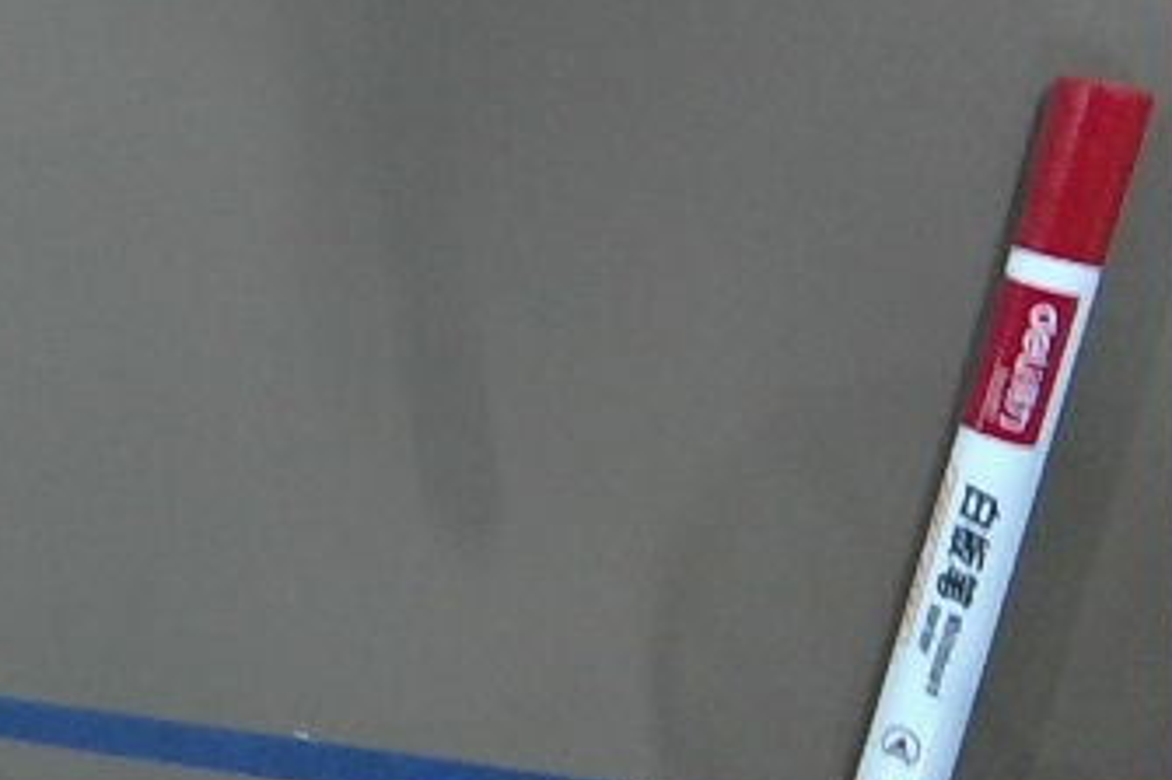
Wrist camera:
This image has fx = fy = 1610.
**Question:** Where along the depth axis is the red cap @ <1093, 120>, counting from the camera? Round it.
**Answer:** The depth of the red cap @ <1093, 120> is 27 cm.

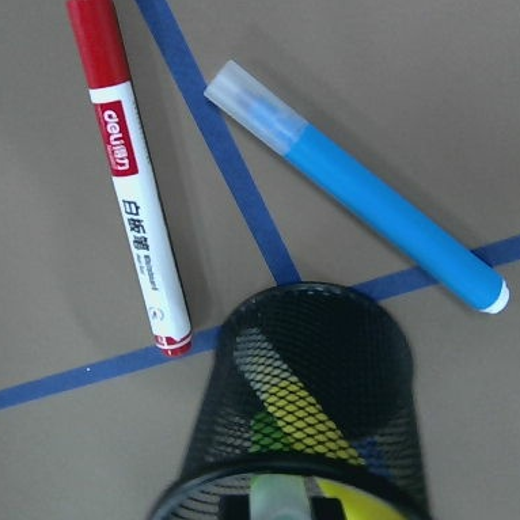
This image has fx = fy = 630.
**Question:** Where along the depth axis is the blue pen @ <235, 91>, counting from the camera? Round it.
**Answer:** The depth of the blue pen @ <235, 91> is 21 cm.

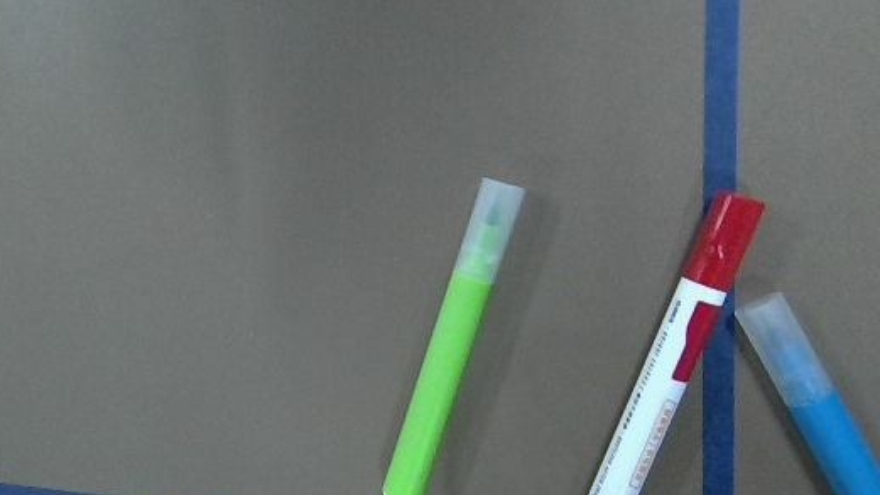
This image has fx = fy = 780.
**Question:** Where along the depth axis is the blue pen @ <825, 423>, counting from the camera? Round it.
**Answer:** The depth of the blue pen @ <825, 423> is 25 cm.

